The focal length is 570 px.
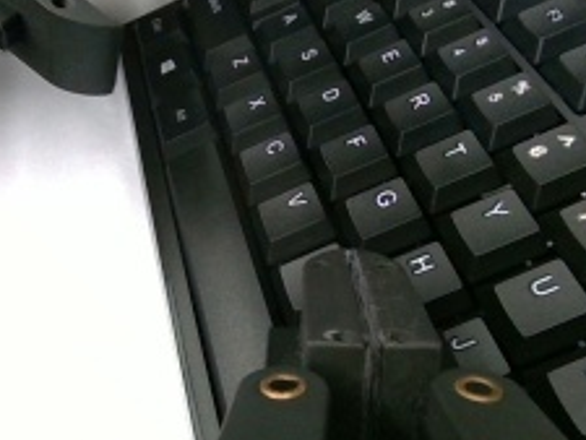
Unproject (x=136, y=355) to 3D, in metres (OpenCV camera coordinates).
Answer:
(-0.040, 0.035, 0.143)

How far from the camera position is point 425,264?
117 mm

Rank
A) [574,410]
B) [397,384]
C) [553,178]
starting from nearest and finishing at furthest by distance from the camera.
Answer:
[397,384], [574,410], [553,178]

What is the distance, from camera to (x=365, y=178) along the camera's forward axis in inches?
5.29

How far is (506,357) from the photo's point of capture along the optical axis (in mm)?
108

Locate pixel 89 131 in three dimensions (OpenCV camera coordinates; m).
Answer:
(-0.071, -0.031, 0.198)

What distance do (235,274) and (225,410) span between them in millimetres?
34

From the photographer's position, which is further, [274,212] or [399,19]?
[399,19]

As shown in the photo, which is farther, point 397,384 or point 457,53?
point 457,53

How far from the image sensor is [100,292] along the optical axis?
0.157 meters

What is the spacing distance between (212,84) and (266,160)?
3.9 cm

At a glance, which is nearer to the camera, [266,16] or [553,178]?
[553,178]

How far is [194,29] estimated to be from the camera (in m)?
0.191

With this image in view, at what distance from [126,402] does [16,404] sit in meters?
0.032

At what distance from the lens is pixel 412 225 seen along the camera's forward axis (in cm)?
12.3

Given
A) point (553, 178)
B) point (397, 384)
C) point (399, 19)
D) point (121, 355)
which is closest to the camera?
point (397, 384)

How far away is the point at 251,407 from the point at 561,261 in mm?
74

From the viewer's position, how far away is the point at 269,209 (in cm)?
13.7

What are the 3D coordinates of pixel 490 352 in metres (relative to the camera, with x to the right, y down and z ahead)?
(0.037, 0.025, 0.103)

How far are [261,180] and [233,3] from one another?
7.7cm

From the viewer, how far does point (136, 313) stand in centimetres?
15.0

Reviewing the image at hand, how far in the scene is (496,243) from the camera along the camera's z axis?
115 mm

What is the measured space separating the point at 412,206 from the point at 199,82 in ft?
0.274
